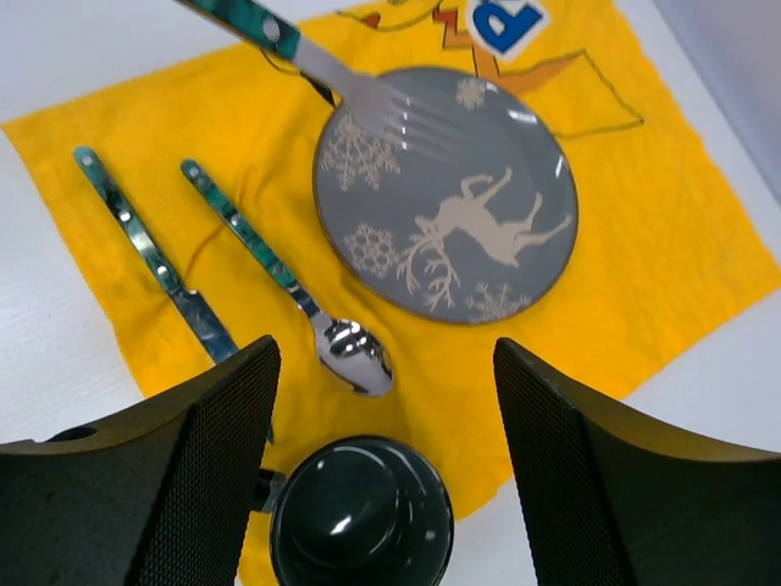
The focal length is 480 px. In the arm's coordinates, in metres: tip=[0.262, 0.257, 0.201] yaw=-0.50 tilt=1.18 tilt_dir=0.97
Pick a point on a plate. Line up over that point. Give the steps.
Plate: pixel (461, 241)
Where the gripper would land: (321, 395)
Gap right in the picture ≈ 0.102 m
Gap up in the picture ≈ 0.118 m
Picture right, in the arm's axes = (cos(yaw), sin(yaw)) = (cos(-0.50), sin(-0.50)) = (0.878, -0.479)
Picture up, in the arm's axes = (-sin(yaw), cos(yaw)) = (0.479, 0.878)
Move = gap right * picture right + gap up * picture up = 0.102 * (0.878, -0.479) + 0.118 * (0.479, 0.878) = (0.146, 0.055) m
Target = tip + move = (0.262, 0.257) + (0.146, 0.055) = (0.408, 0.312) m
Distance to move = sqrt(0.146^2 + 0.055^2) = 0.156 m
Already lined up (within 0.02 m)? 0.156 >= 0.02, so no
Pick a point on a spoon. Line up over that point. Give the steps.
Spoon: pixel (350, 353)
Where the gripper would land: (321, 395)
Gap right in the picture ≈ 0.017 m
Gap up in the picture ≈ 0.026 m
Picture right, in the arm's axes = (cos(yaw), sin(yaw)) = (cos(-0.50), sin(-0.50)) = (0.878, -0.479)
Picture up, in the arm's axes = (-sin(yaw), cos(yaw)) = (0.479, 0.878)
Move = gap right * picture right + gap up * picture up = 0.017 * (0.878, -0.479) + 0.026 * (0.479, 0.878) = (0.027, 0.015) m
Target = tip + move = (0.262, 0.257) + (0.027, 0.015) = (0.289, 0.272) m
Distance to move = sqrt(0.027^2 + 0.015^2) = 0.031 m
Already lined up (within 0.02 m)? 0.031 >= 0.02, so no
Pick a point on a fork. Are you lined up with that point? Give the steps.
Fork: pixel (410, 122)
Where the gripper would land: (321, 395)
Gap right in the picture ≈ 0.059 m
Gap up in the picture ≈ 0.213 m
Picture right, in the arm's axes = (cos(yaw), sin(yaw)) = (cos(-0.50), sin(-0.50)) = (0.878, -0.479)
Picture up, in the arm's axes = (-sin(yaw), cos(yaw)) = (0.479, 0.878)
Move = gap right * picture right + gap up * picture up = 0.059 * (0.878, -0.479) + 0.213 * (0.479, 0.878) = (0.154, 0.159) m
Target = tip + move = (0.262, 0.257) + (0.154, 0.159) = (0.416, 0.416) m
Distance to move = sqrt(0.154^2 + 0.159^2) = 0.221 m
Lined up (within 0.02 m)? 0.221 >= 0.02, so no
